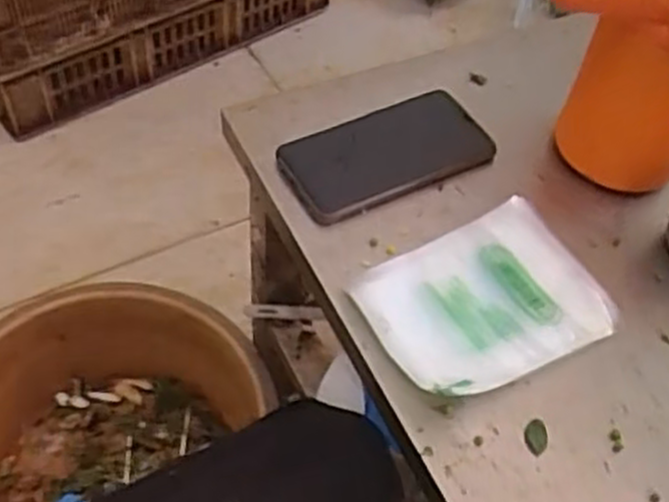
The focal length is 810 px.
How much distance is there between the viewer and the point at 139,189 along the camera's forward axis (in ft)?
3.916

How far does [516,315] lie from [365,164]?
162 mm

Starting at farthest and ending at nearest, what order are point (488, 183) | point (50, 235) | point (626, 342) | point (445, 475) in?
point (50, 235) → point (488, 183) → point (626, 342) → point (445, 475)

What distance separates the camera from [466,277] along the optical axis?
1.733 feet

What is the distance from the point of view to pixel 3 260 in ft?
3.643

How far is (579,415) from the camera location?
482 mm

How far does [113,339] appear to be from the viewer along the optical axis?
0.926 meters

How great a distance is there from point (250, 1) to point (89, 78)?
1.013 feet

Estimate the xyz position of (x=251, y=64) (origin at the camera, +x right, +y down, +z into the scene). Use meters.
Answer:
(-0.151, -0.340, 1.468)

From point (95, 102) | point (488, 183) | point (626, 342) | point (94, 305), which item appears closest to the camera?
point (626, 342)

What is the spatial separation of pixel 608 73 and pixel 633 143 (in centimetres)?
5.7

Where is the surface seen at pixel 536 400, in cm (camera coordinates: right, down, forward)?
(12.1, 9.0, 48.4)

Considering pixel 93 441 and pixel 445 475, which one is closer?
pixel 445 475

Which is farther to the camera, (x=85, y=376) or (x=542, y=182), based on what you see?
(x=85, y=376)

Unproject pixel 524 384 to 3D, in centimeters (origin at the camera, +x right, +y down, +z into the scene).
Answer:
(11.5, 8.1, 48.8)

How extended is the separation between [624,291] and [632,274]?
0.81 inches

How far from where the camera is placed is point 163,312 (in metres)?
0.898

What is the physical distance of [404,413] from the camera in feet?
1.551

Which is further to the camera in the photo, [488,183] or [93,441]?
[93,441]

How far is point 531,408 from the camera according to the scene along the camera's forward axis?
48.2 cm

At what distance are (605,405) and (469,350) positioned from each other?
0.089 meters

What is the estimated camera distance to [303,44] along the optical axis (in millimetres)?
1508

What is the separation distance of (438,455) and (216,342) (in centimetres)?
46.5
